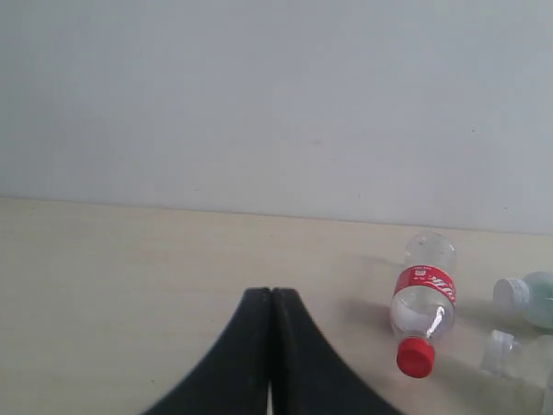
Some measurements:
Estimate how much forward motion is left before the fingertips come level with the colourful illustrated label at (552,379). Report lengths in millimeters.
It's 246 mm.

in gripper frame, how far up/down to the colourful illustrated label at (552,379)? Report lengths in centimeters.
It's 24.0 cm down in the gripper's frame.

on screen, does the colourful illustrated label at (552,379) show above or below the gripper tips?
In the picture, the colourful illustrated label at (552,379) is below the gripper tips.

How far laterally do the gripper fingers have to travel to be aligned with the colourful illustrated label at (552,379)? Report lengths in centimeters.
I'd say 26.6 cm to the right.

